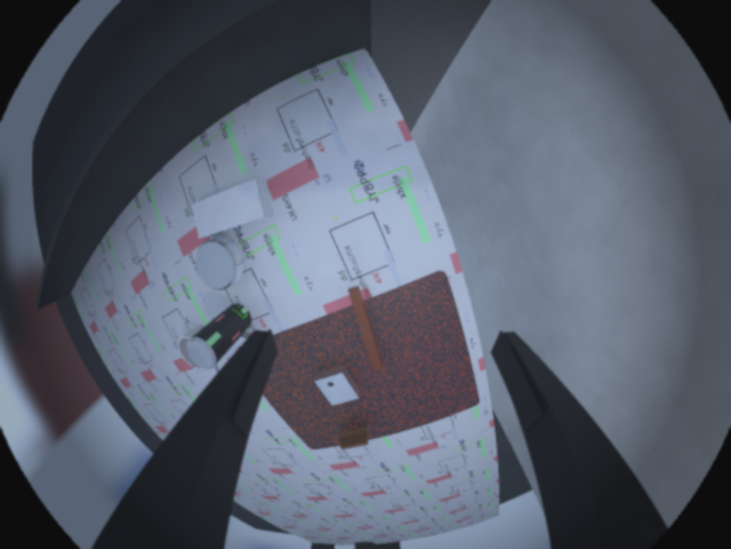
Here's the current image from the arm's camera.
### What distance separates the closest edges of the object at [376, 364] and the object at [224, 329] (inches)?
7.2

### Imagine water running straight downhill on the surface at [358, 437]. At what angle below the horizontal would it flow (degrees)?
89

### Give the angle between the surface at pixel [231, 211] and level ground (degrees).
0

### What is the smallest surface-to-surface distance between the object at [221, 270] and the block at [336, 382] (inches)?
8.6

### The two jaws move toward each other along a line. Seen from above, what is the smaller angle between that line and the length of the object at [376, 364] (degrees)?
74

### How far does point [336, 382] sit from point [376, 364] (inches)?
3.1

